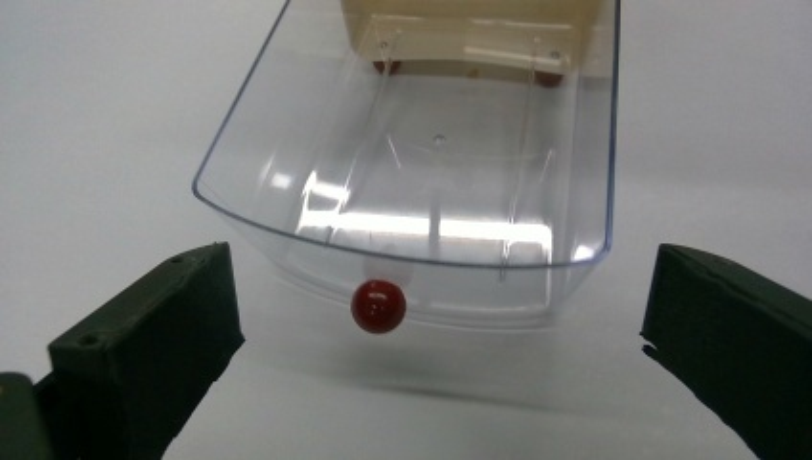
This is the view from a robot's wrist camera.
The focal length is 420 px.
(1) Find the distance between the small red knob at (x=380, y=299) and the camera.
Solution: 126 millimeters
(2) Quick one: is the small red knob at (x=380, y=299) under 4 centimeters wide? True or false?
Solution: true
